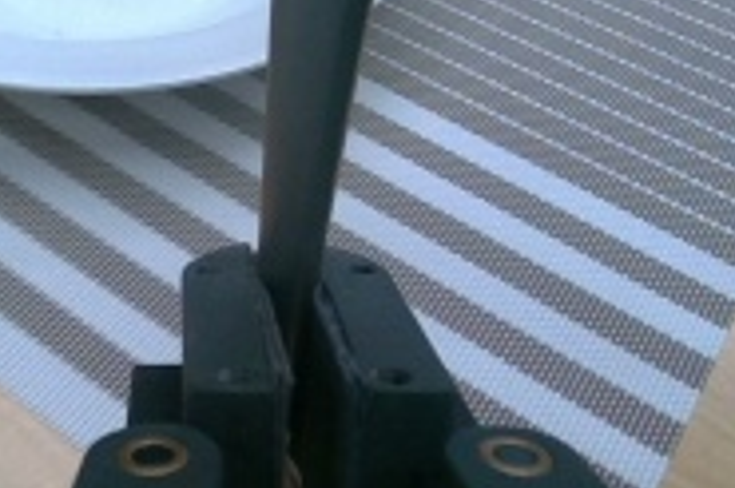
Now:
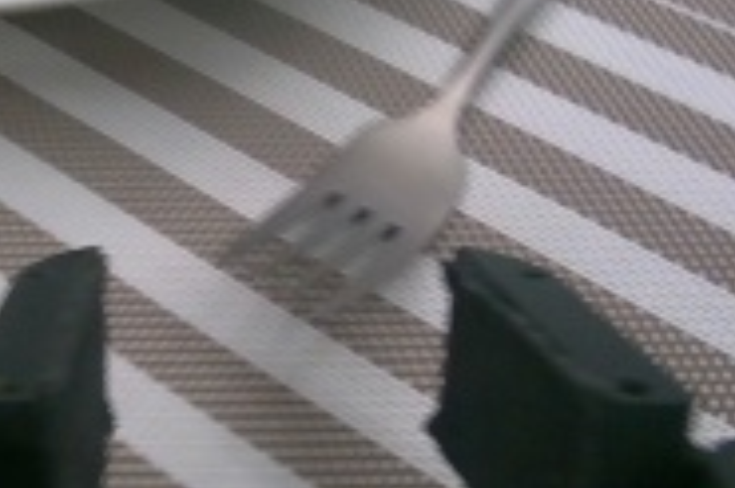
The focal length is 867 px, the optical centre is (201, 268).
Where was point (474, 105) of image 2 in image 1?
[367, 169]
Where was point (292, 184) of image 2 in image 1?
[259, 216]
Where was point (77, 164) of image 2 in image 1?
[119, 196]
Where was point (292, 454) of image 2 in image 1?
hidden
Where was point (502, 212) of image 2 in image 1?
[392, 240]
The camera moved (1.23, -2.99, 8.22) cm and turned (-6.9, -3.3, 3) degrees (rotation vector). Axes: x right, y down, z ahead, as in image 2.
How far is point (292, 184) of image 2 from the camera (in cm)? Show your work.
Same point in image 1: (259, 216)
Lens distortion: small
Corrected for the turn = (259, 216) rotated by (6.9, 3.3, -3) degrees = (305, 105)
Parallax in y = 105 − 184 = -79 px
Pixels from centre = 105 − 268 = -163 px
Depth = (focal length × move down − pixels from centre × move ahead) / parallax = (867 × (-2.99) − (-163) × 8.22) / (-79) = (-2592.33 − (-1339.86)) / (-79) = -1252.47 / (-79) = 15.9 cm
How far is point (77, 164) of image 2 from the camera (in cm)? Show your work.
Same point in image 1: (119, 196)
Lens distortion: small
Corrected for the turn = (119, 196) rotated by (6.9, 3.3, -3) degrees = (162, 93)
Parallax in x = 162 − 77 = 85 px
Pixels from centre = 162 − 201 = -39 px
Depth = (focal length × move right − pixels from centre × move ahead) / parallax = (867 × 1.23 − (-39) × 8.22) / 85 = (1066.41 − (-320.58)) / 85 = 1386.99 / 85 = 16.3 cm
